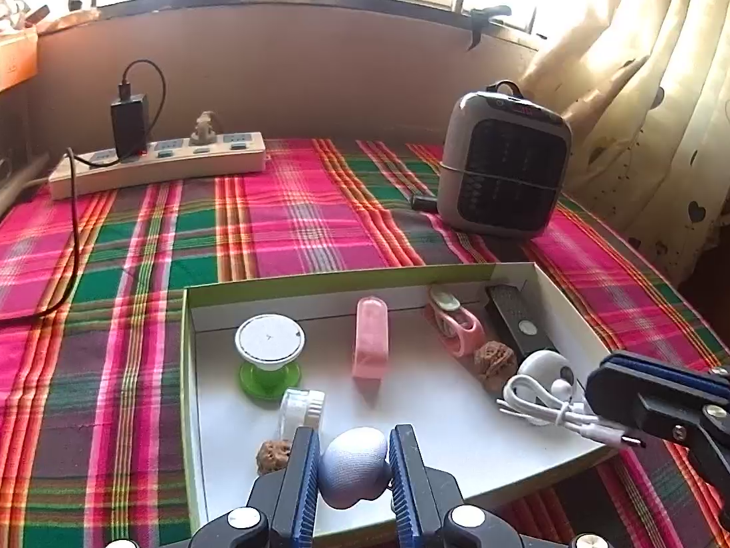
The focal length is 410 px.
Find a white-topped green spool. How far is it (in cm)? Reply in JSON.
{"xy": [270, 356], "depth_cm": 18.9}
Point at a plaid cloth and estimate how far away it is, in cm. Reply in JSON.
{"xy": [40, 414], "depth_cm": 17.9}
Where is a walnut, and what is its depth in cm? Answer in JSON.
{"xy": [274, 455], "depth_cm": 15.6}
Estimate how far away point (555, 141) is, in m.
0.30
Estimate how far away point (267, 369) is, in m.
0.20
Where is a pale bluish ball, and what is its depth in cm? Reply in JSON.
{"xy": [354, 465], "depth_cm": 10.4}
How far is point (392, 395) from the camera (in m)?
0.22
